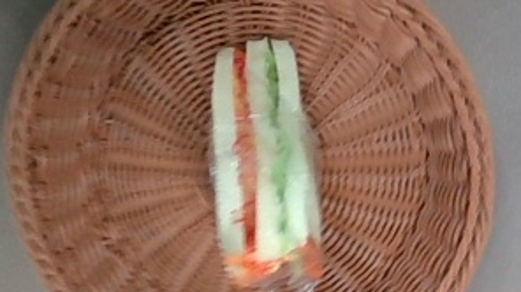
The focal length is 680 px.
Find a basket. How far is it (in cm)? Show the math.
Location: (115, 270)
Edges: (26, 244), (473, 84)
Size in pixels = sqrt((473 - 26)**2 + (244 - 84)**2) = 475 px
Real size ~ 28.9 cm
Distance = focal length * real size / size in pixels = 680 * 28.9 / 475 = 41.4 cm
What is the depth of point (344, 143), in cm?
42.9
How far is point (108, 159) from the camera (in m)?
0.449
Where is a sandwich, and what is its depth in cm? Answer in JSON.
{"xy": [263, 169], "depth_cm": 34.9}
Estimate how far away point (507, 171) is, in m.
0.439
